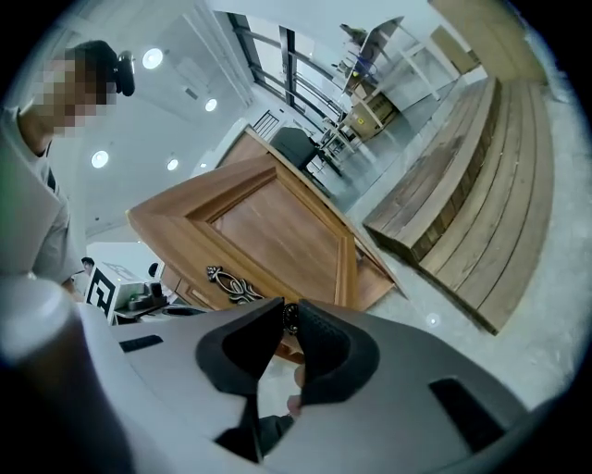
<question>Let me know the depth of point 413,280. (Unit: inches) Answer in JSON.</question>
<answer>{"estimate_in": 17.3}</answer>
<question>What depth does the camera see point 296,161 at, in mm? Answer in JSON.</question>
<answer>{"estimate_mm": 1395}</answer>
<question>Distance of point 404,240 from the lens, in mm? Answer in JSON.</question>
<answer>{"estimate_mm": 402}</answer>
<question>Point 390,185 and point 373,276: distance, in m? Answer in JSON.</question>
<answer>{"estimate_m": 0.502}</answer>
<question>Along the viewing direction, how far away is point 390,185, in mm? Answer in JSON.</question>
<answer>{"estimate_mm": 650}</answer>
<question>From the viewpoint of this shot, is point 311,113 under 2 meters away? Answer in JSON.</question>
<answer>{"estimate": false}</answer>
